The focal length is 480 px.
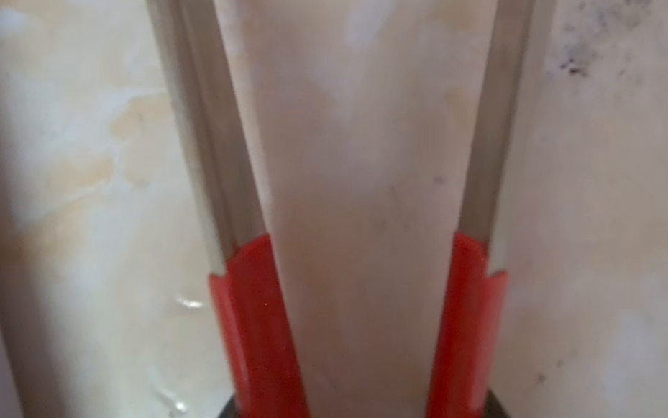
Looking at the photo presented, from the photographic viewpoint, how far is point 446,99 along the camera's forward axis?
92 mm

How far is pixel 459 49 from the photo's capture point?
0.091 metres

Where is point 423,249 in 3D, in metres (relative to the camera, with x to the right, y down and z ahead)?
(0.018, 0.007, 0.097)

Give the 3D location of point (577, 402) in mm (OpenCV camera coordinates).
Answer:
(49, 36, 99)

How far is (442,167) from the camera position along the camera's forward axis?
0.094 m

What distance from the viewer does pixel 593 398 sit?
9.8 centimetres

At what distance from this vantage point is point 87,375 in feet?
0.352

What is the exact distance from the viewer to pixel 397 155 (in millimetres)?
95

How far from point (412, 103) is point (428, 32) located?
0.013m

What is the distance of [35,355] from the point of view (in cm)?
10.7

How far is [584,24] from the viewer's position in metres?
0.087

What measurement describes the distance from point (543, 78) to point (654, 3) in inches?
0.97

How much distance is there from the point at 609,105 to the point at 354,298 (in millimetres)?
61

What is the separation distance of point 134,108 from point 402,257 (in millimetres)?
61

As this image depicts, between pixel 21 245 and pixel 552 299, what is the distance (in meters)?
0.108

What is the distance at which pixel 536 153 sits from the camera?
9.2cm

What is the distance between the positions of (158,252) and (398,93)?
0.057 m

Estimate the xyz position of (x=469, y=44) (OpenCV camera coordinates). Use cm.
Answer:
(2.7, -3.0, 9.0)
